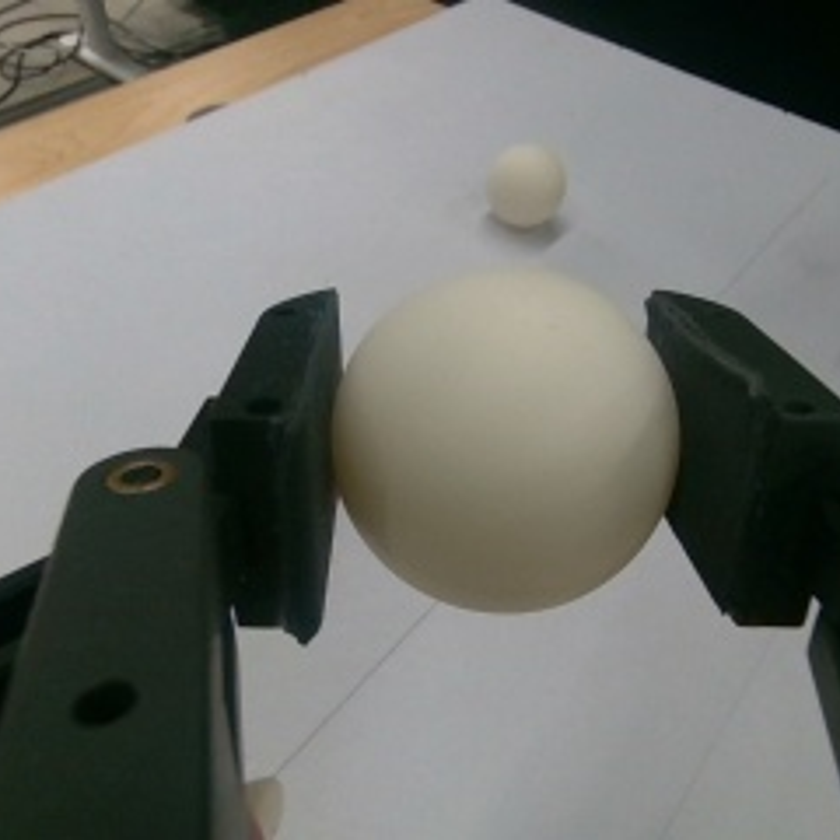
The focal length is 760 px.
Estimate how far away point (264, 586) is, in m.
0.086
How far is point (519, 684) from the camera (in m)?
0.232
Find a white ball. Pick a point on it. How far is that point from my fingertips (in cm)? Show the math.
Where the fingertips would meet: at (477, 387), depth ≈ 10.8 cm
White ball: at (509, 481), depth ≈ 8.8 cm
Ahead = object depth - fingertip depth = 8.8 - 10.8 = -2.0 cm
Right of the fingertips ≈ 0.3 cm
Down from the fingertips ≈ 1.2 cm
Straight-line distance = sqrt(ahead^2 + right^2 + down^2) = sqrt((-2.0)^2 + 0.3^2 + 1.2^2) = 2.4 cm
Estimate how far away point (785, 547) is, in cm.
8.4
